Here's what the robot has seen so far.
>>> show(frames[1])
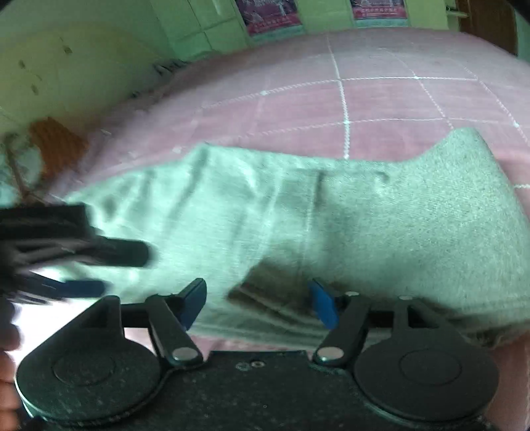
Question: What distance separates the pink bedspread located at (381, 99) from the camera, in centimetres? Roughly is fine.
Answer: Around 34 cm.

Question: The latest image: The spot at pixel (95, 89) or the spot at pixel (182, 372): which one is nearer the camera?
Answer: The spot at pixel (182, 372).

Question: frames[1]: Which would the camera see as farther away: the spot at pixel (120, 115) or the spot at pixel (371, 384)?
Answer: The spot at pixel (120, 115).

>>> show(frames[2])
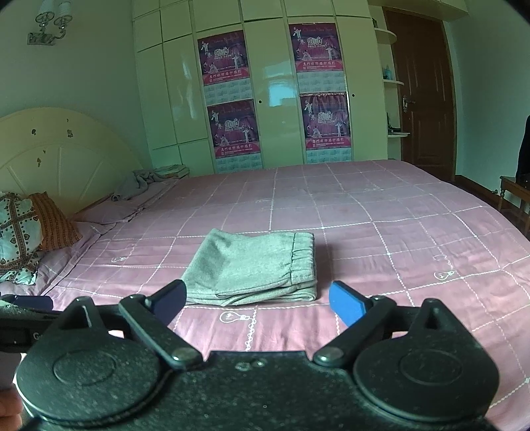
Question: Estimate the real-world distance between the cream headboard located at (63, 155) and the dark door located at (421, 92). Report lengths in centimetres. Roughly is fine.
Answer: Around 312 cm.

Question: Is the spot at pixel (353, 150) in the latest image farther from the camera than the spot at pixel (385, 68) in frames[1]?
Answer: Yes.

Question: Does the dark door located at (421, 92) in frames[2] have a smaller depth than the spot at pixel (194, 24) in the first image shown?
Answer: No.

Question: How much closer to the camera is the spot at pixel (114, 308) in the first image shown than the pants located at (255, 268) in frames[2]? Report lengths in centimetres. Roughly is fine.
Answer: 42 cm.

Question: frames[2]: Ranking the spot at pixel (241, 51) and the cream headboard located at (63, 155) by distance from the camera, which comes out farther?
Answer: The spot at pixel (241, 51).

